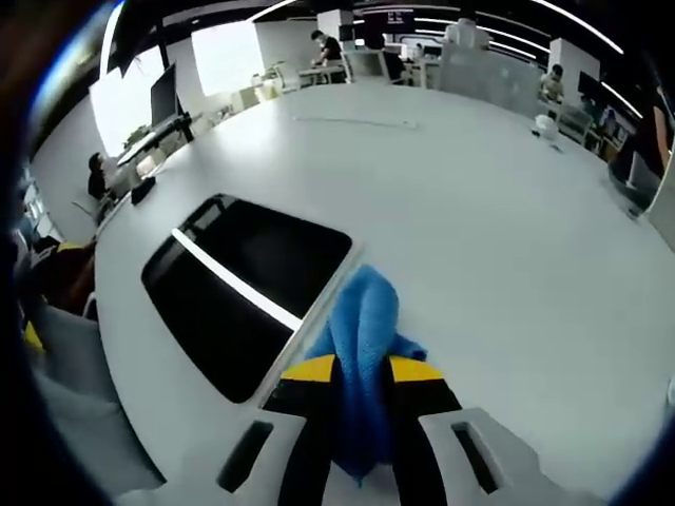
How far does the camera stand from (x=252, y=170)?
29.4cm

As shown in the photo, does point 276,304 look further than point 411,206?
No

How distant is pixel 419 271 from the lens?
16.2 cm

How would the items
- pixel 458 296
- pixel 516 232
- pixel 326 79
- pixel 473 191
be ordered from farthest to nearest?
pixel 326 79 > pixel 473 191 > pixel 516 232 > pixel 458 296

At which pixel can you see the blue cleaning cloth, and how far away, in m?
(359, 338), 0.103 m

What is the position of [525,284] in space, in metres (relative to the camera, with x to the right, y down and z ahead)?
(0.146, 0.022, 0.144)

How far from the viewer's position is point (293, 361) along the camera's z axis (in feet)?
0.41

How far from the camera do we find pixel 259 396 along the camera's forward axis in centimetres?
10.8

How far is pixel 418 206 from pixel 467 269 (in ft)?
0.27

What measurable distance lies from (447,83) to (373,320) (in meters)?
1.03

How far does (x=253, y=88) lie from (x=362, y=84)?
4.13 metres

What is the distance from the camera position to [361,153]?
11.41 inches

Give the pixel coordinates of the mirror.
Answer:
(237,286)

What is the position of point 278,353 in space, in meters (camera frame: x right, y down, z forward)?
(-0.045, 0.060, 0.126)

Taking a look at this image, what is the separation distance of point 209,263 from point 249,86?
4.91 m

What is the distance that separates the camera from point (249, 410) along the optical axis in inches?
4.02

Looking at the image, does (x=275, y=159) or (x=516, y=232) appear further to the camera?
(x=275, y=159)

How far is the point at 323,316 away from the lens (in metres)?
0.14

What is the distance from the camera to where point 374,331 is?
103 mm
